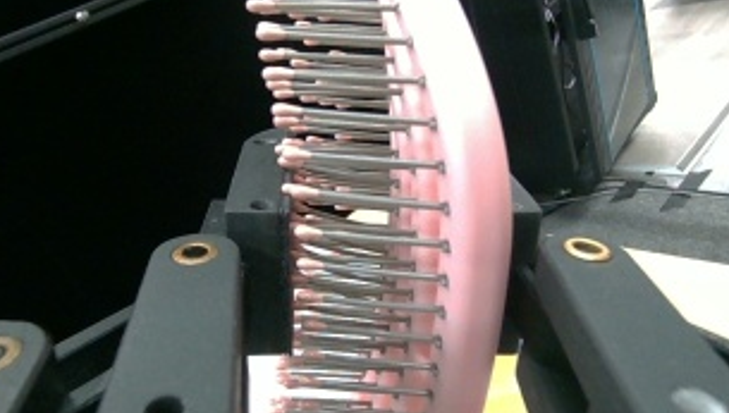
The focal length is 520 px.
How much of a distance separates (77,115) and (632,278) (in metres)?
1.180

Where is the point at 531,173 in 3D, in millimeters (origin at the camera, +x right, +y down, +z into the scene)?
(520, -107, 1671)

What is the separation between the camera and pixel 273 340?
0.283ft

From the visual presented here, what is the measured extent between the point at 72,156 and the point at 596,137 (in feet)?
4.761

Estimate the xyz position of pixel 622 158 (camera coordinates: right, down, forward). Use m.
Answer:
(0.884, -0.167, 1.856)

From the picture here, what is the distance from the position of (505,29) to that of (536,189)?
0.535m

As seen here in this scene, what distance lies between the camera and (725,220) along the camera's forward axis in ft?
4.781

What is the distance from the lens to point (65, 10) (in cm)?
95.9

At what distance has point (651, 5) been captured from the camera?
10.330ft

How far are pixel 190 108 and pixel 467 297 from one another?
3.989ft

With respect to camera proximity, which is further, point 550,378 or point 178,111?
point 178,111

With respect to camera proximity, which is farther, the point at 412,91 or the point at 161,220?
the point at 161,220

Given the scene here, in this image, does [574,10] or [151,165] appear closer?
[151,165]

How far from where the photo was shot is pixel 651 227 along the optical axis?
1.527 m

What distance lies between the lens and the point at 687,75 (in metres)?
2.232

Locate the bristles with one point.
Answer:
(342, 194)

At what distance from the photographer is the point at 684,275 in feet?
1.351

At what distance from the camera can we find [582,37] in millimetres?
1436
